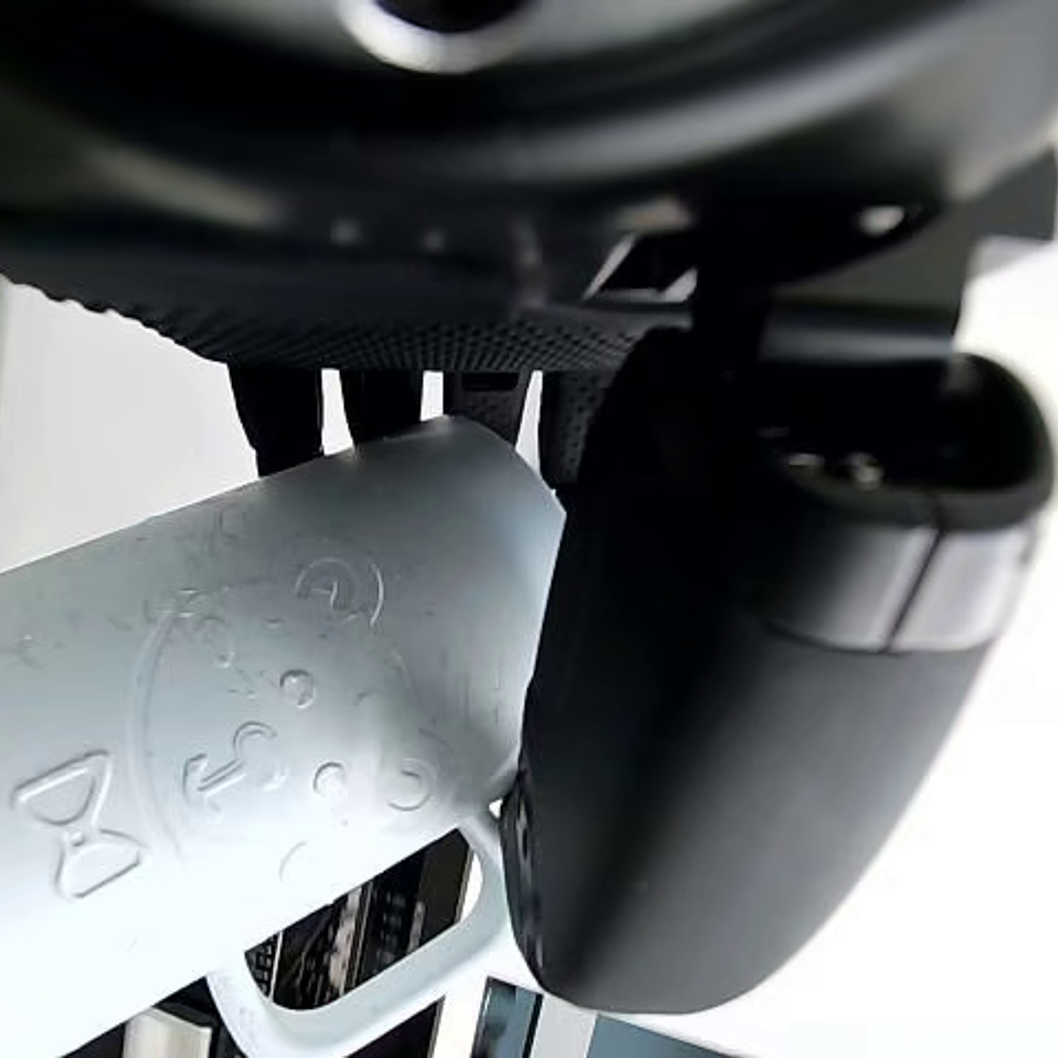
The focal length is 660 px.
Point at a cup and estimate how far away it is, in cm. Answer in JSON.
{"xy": [76, 776], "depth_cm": 8.1}
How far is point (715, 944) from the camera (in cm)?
6.6
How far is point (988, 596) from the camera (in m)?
0.046
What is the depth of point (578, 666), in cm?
6.3
